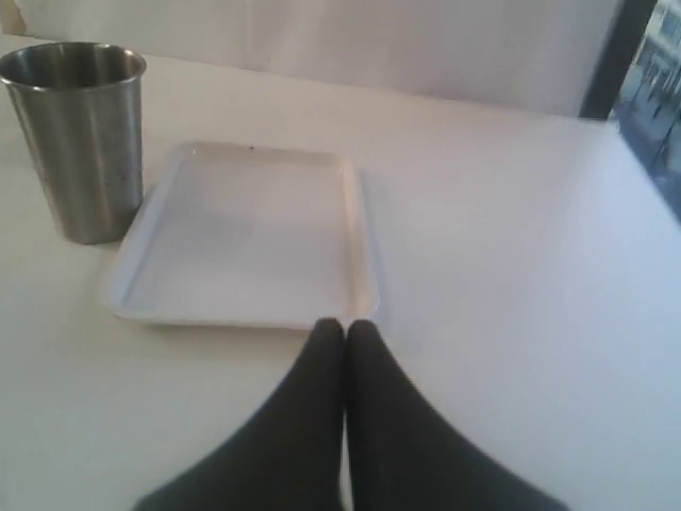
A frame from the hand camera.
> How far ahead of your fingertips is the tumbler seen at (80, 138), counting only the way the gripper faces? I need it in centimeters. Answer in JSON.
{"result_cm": 23.1}
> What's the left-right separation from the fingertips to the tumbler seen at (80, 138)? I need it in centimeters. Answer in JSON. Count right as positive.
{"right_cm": -16.1}
